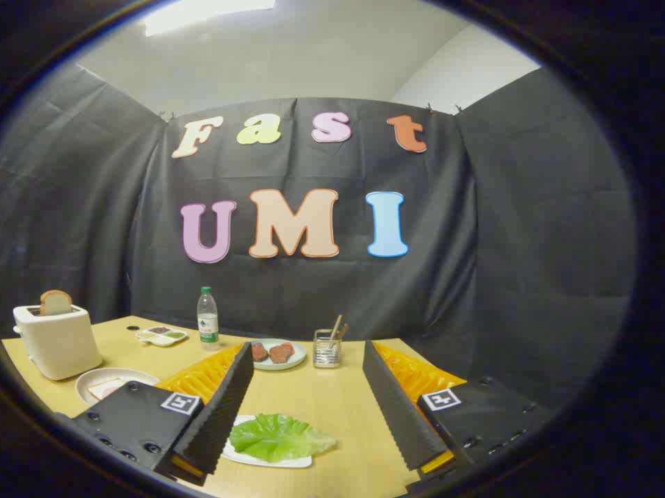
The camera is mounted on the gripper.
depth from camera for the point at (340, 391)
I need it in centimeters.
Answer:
42.5 cm
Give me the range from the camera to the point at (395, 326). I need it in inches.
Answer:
34.1 in
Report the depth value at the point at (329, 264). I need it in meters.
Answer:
0.948 m
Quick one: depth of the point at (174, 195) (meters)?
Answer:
0.958 m
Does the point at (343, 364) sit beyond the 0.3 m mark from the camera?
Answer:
yes
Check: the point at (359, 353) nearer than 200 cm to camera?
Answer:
yes
